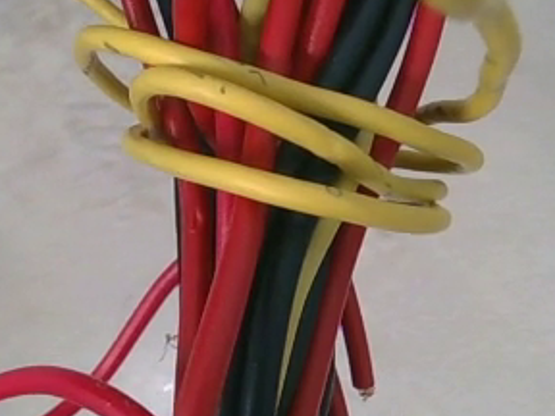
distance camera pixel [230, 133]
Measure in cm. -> Roughly 7.3 cm from the viewpoint.
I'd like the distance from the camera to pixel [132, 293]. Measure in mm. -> Roughly 330 mm.
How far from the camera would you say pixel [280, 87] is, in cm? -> About 7.0 cm.
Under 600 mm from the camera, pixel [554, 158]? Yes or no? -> yes
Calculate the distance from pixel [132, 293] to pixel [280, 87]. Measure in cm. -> About 27.3 cm.
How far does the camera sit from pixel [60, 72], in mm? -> Looks like 369 mm.
